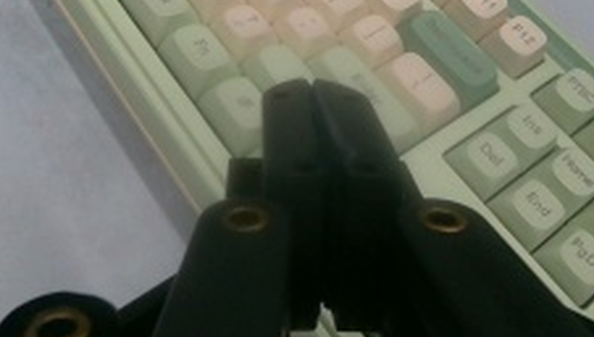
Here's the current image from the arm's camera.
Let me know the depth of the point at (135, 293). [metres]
0.16
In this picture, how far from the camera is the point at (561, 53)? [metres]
0.21
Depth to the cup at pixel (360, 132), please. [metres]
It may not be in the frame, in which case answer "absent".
absent
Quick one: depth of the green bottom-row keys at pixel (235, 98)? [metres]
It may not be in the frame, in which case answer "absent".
0.17
